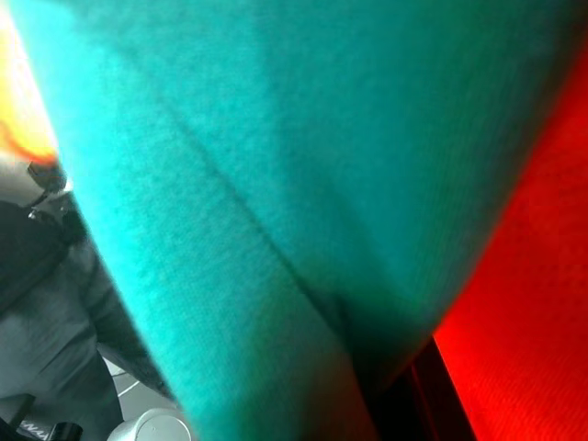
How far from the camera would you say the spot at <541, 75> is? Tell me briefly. 2.4 inches from the camera.
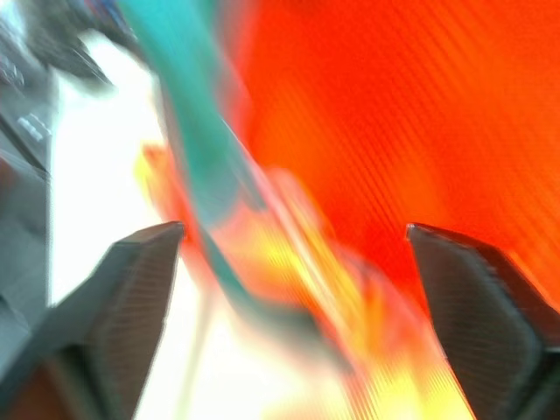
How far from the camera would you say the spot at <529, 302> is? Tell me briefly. 2.4 inches from the camera.
